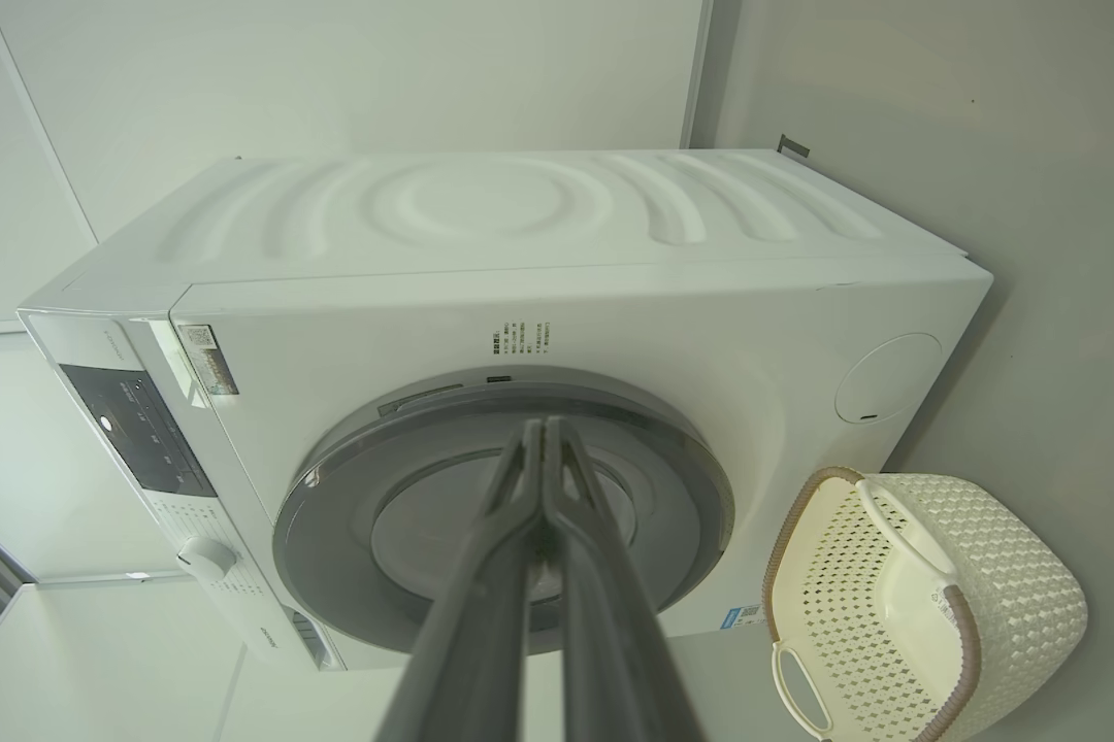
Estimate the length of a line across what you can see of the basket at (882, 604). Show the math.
Physical span ≈ 30.4 cm
Endpoints: (765, 604), (1085, 604)
Span in pixels = 1085 − 765 = 320 px
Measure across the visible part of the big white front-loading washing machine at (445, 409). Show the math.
Physical span ≈ 72.6 cm
Endpoints: (88, 419), (922, 397)
Span in pixels = √((922 − 88)² + (419 − 397)²) = 834 px
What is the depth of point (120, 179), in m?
0.819
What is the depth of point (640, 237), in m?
0.431
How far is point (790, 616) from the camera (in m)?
0.604
